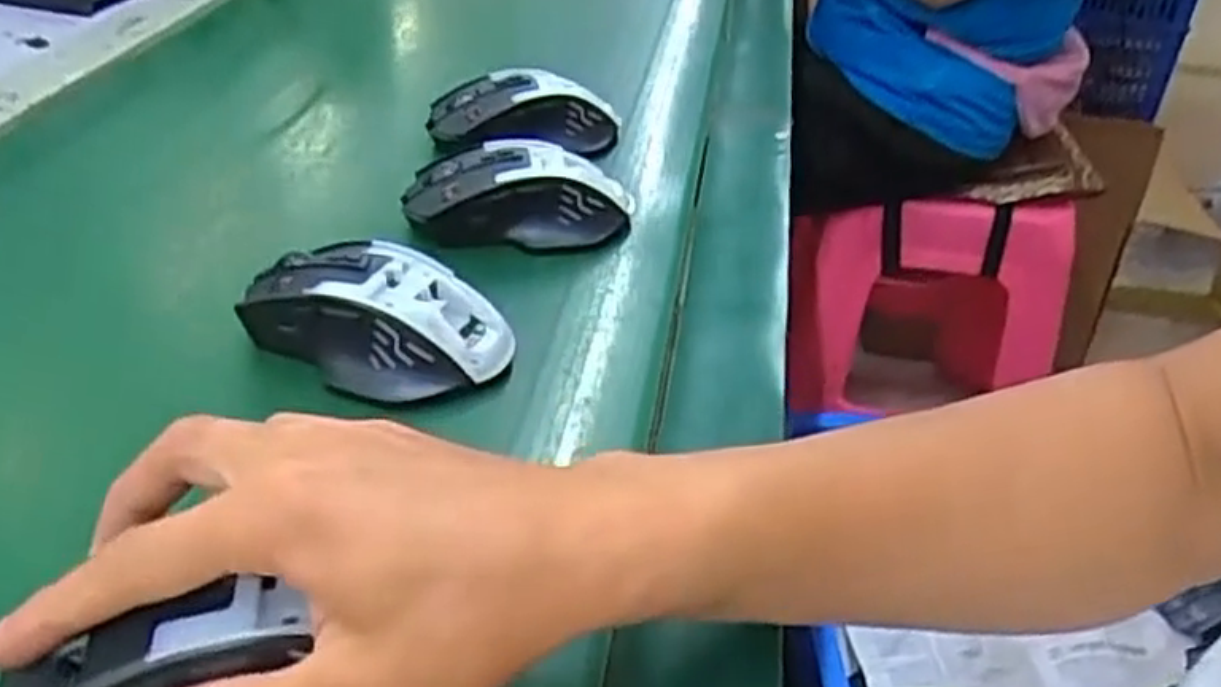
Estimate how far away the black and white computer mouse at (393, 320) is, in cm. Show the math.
Edges: (274, 262), (488, 384)
True size ≈ 10.4 cm
Size in pixels = √((488 − 274)² + (384 − 262)²) = 246 px
Focal length ≈ 1050 px
Depth = focal length × true size / size in pixels = 1050 × 10.4 / 246 = 44.4 cm
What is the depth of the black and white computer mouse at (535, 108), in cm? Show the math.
Edges: (428, 117), (621, 123)
True size ≈ 11.5 cm
Size in pixels = √((621 − 428)² + (123 − 117)²) = 193 px
Depth = focal length × true size / size in pixels = 1050 × 11.5 / 193 = 62.6 cm
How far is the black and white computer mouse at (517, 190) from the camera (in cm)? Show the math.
Edges: (401, 199), (632, 199)
True size ≈ 12.0 cm
Size in pixels = 632 − 401 = 231 px
Depth = focal length × true size / size in pixels = 1050 × 12.0 / 231 = 54.5 cm
